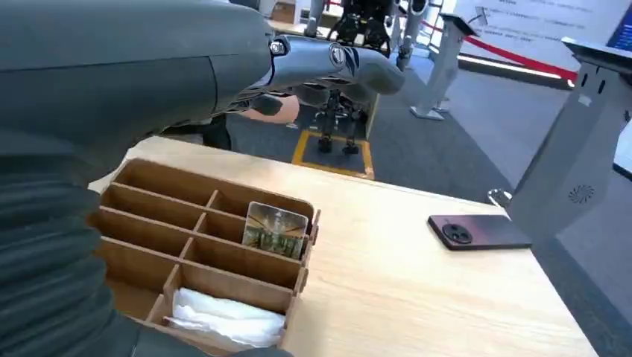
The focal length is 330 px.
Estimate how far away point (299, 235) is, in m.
0.28
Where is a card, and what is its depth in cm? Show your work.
Pixel: (275, 229)
Edges: (245, 222), (307, 239)
Size in the image = sqrt((307 - 245)^2 + (239 - 222)^2) = 64 px
Physical size: about 5.5 cm
Distance from the camera = focal length * physical size / size in the image = 330 * 5.5 / 64 = 28.4 cm
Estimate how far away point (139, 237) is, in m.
0.29
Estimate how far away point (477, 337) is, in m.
0.36
